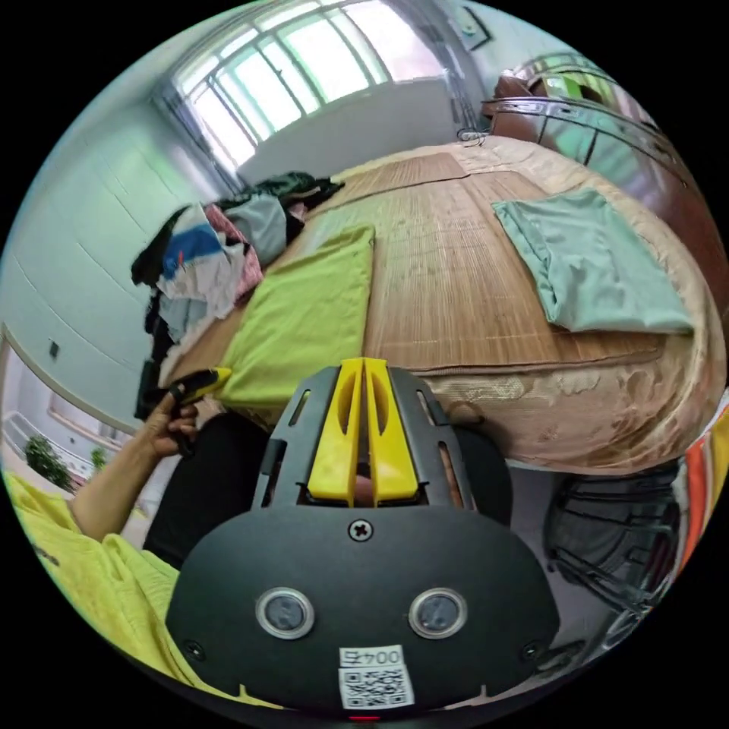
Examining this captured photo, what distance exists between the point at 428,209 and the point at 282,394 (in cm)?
56.9

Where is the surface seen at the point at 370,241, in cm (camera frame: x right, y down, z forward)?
(0.7, -29.0, 42.6)

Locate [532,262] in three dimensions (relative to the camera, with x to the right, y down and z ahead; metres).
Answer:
(0.257, -0.167, 0.242)

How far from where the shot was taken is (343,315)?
339 mm

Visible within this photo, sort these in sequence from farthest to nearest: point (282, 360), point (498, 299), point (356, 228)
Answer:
point (356, 228) → point (282, 360) → point (498, 299)

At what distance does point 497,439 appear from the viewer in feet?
0.718

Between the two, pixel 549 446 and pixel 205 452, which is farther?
pixel 205 452

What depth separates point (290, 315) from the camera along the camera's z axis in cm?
39.6

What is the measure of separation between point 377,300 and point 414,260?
0.121 m

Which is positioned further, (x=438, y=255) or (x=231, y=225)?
(x=231, y=225)

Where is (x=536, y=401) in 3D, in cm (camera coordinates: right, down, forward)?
(18.4, 3.4, 18.5)

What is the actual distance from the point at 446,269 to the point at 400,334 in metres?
0.152

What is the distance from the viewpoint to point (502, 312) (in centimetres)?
24.6

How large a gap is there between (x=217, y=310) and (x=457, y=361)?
30.74 inches

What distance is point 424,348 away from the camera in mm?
267

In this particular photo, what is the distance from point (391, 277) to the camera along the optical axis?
36.4 cm

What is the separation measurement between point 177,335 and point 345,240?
2.582 feet

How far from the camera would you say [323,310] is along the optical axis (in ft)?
1.202

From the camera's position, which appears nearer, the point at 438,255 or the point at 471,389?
the point at 471,389

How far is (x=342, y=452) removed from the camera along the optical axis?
0.071m

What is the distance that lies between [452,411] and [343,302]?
25.0cm

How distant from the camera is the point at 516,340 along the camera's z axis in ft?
0.722

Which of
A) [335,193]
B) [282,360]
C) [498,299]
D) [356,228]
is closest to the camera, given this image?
[498,299]
